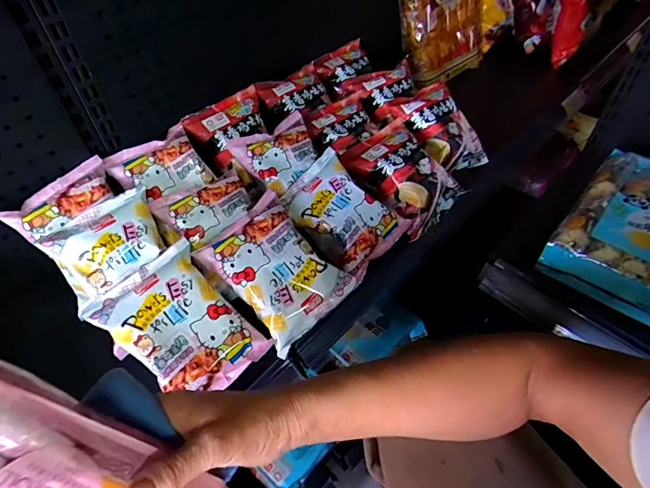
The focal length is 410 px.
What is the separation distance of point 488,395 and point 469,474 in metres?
0.104

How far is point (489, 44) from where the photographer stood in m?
1.014

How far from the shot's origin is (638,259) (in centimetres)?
51.6

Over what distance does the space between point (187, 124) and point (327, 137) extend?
21.8 cm

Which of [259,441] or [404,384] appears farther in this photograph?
[404,384]

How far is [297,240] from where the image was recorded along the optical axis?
1.677 feet

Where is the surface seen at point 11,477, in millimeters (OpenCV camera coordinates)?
(-167, 124, 214)

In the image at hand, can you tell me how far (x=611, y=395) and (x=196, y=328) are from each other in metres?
0.380

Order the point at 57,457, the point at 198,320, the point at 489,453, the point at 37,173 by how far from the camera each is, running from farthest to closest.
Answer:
the point at 37,173, the point at 198,320, the point at 489,453, the point at 57,457

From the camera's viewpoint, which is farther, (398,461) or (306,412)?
(398,461)

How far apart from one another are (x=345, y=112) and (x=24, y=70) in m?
0.438

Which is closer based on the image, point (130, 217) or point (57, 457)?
point (57, 457)

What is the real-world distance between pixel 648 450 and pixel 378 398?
0.541ft

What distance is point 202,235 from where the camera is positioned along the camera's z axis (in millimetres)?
537

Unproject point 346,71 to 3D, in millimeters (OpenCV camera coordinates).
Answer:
(39, -325, 776)

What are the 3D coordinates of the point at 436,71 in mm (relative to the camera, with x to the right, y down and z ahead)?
(240, -373, 895)

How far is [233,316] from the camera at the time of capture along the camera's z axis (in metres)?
0.474

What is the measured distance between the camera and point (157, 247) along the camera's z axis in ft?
1.657

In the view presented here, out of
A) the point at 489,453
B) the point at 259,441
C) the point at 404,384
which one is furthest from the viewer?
the point at 489,453

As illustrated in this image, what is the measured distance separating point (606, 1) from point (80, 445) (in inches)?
55.39

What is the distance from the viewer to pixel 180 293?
46.3 cm

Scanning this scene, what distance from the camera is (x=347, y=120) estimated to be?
0.684 meters

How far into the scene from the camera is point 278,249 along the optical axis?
1.647ft
